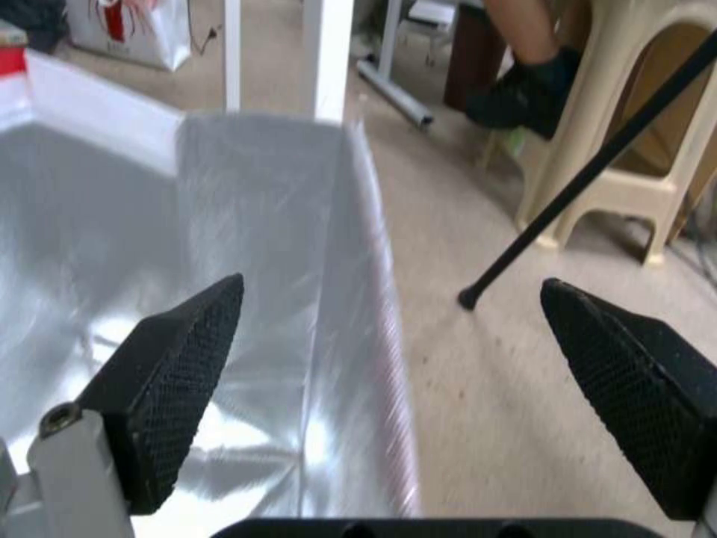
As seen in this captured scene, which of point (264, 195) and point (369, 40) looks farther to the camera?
point (369, 40)

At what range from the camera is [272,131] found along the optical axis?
0.220m

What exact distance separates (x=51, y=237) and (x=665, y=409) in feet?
1.036

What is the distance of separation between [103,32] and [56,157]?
3.770 ft

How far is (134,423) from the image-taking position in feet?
0.212

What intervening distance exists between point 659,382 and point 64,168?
0.955 ft

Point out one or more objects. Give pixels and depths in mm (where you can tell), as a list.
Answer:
- bag (150, 225): 240 mm
- beige stool (626, 192): 835 mm
- black rod (583, 171)

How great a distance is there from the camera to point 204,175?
0.746ft

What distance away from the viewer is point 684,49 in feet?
2.685

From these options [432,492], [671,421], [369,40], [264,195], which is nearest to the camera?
[671,421]

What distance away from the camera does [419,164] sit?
981 mm

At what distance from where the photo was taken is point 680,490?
0.240 ft

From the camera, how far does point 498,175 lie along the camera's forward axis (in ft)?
3.437

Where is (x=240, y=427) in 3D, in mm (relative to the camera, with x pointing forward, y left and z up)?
(353, 117, -115)

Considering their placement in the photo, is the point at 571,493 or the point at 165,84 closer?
the point at 571,493

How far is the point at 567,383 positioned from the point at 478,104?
0.650 m

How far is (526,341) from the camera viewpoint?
1.892 ft

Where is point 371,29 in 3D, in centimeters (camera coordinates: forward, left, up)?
(181.3, -5.4, 90.1)
